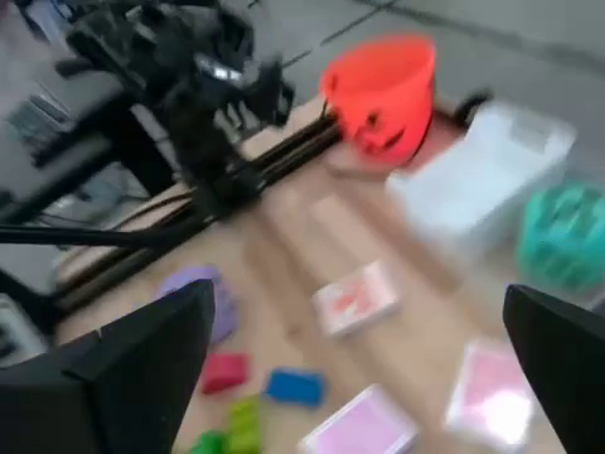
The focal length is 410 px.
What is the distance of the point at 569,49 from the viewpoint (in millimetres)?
2051

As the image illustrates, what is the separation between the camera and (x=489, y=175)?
56.2 cm

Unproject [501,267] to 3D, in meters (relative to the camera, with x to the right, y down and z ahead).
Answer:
(0.236, 0.049, 0.474)

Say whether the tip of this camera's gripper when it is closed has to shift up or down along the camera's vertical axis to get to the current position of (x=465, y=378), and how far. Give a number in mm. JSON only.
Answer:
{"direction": "down", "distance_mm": 132}

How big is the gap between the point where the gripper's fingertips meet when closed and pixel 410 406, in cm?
36.2

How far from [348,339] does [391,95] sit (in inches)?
13.15

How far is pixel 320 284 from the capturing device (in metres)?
0.560

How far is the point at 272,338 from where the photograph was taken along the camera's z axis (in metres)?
0.531

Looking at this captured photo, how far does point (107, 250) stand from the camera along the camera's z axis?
0.757m

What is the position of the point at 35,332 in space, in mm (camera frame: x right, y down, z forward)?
(-407, 161, 641)

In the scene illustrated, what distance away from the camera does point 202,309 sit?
98 millimetres

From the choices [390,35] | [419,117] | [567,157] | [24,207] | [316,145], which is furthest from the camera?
[390,35]

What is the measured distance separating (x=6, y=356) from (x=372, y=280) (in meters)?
0.614

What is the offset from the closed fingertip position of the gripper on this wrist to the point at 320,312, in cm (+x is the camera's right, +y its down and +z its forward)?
(0.9, 9.1, 42.2)

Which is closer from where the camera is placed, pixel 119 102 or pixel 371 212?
pixel 371 212

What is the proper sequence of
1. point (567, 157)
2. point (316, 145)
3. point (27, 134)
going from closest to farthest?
point (567, 157), point (316, 145), point (27, 134)

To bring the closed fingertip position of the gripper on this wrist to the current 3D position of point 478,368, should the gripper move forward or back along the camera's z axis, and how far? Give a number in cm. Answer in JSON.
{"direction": "forward", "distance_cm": 28.9}

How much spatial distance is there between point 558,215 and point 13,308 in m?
0.741

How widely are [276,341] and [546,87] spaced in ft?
6.669

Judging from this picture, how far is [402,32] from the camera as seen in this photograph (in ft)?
9.331

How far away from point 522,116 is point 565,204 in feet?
0.553

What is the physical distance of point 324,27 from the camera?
11.153 feet

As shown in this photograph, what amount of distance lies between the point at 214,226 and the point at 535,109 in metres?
1.770

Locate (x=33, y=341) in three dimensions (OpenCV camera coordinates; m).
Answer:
(-0.402, 0.171, 0.626)

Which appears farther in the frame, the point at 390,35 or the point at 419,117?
the point at 390,35

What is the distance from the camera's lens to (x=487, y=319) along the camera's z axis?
0.444 m

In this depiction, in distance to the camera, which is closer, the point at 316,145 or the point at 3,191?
the point at 316,145
